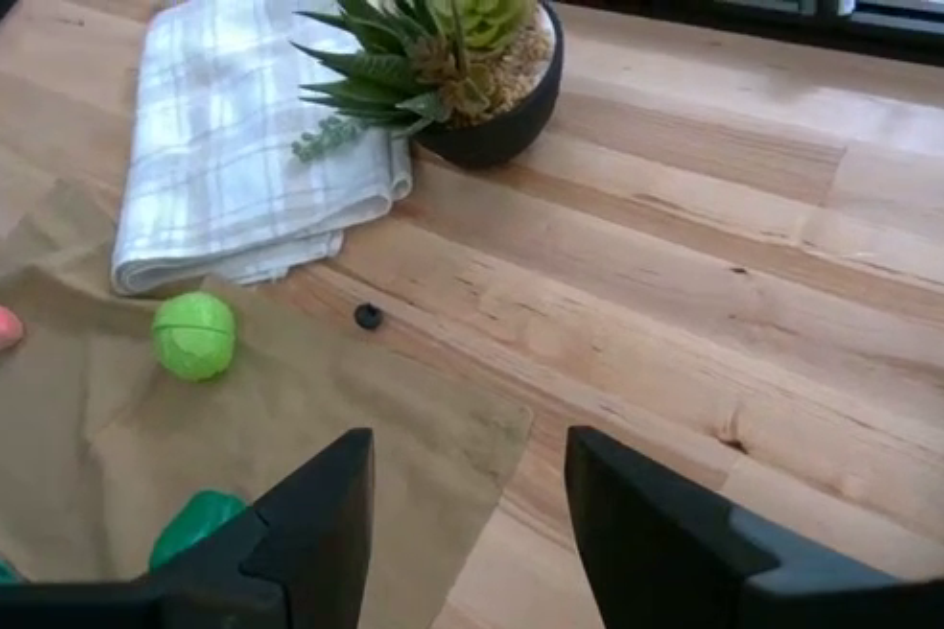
Taken left-right from the claw, the light green ball at (196, 319) is located 139 mm left.
Of the cloth at (238, 211) and the tiny dark ball at (371, 315), the fingertips are closer to the tiny dark ball.
The scene depth at the light green ball at (196, 319) is 361 mm.
